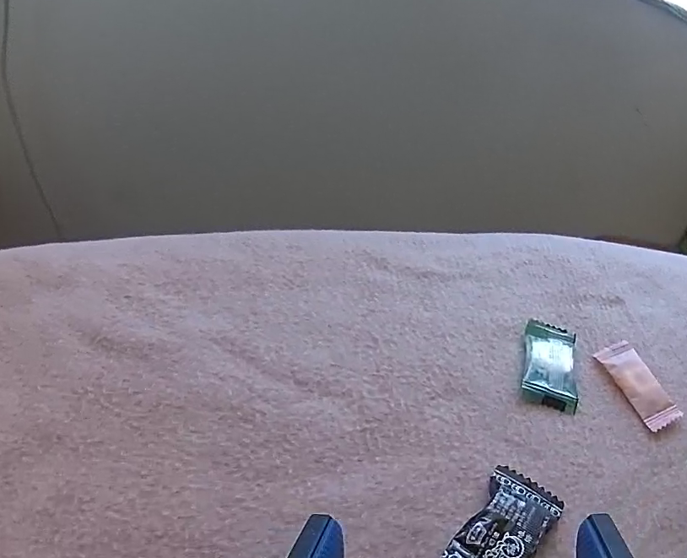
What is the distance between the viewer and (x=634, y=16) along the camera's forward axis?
1.900 ft

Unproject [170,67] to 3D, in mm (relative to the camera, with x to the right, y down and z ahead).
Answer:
(-205, -245, 537)

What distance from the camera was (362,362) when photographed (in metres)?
0.199

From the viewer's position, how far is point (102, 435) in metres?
0.159

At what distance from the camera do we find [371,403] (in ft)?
0.602

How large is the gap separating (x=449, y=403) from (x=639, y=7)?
2.218 feet

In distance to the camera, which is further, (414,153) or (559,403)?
(414,153)

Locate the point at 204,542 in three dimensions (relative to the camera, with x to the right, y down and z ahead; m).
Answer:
(-0.044, 0.074, 0.135)

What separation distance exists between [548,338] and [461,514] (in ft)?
0.332

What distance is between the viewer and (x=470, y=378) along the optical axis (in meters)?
0.199

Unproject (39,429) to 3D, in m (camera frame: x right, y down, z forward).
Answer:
(-0.111, 0.044, 0.157)

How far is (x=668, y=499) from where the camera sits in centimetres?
16.0

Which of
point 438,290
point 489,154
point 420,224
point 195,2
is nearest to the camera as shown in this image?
point 438,290

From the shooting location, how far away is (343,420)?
176mm

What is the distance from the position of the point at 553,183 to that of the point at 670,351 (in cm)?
57.4

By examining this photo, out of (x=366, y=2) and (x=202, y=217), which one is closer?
(x=366, y=2)

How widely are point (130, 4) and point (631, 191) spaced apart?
792 mm

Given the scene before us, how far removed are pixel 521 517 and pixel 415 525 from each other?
0.034 meters

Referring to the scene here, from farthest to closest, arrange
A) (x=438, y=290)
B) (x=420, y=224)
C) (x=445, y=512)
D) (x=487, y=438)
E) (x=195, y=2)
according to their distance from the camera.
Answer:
1. (x=420, y=224)
2. (x=195, y=2)
3. (x=438, y=290)
4. (x=487, y=438)
5. (x=445, y=512)

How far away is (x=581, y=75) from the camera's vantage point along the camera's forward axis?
635mm

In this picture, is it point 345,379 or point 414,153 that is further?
point 414,153

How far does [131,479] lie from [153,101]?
0.514 metres

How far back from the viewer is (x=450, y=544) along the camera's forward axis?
13.7 centimetres
